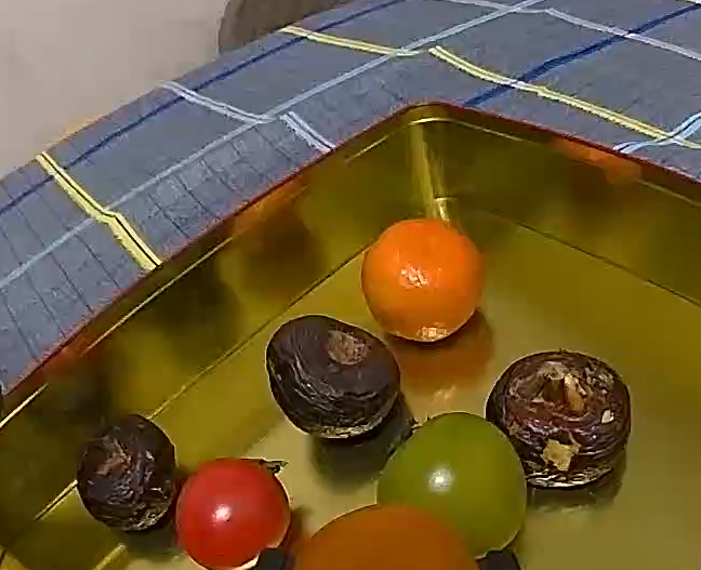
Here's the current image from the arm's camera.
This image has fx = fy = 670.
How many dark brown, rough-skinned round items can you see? Three
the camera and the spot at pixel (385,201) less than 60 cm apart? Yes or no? yes
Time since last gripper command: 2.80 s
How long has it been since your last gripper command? 2.80 s
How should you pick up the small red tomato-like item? Grip it gently from both sides with light force so its skin doesn't get crushed.
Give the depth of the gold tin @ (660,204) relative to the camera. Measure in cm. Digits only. 19.8
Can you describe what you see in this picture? A shiny gold tin on a blue-grey checked cloth holds an orange citrus fruit, red and green tomato-like items and some dark brown, rough-skinned round items, with a rounded orange shape at the bottom edge.
